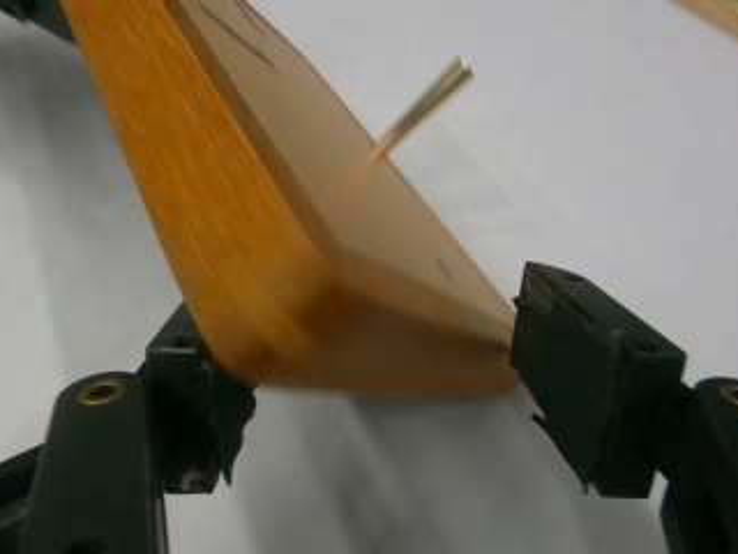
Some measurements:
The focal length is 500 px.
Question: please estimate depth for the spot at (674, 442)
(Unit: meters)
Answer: 0.070 m

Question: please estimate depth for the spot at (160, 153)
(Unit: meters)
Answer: 0.079 m

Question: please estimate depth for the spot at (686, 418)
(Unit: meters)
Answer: 0.068 m

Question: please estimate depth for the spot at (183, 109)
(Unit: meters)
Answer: 0.078 m

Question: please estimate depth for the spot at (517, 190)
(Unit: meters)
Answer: 0.209 m

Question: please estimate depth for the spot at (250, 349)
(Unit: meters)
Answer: 0.066 m

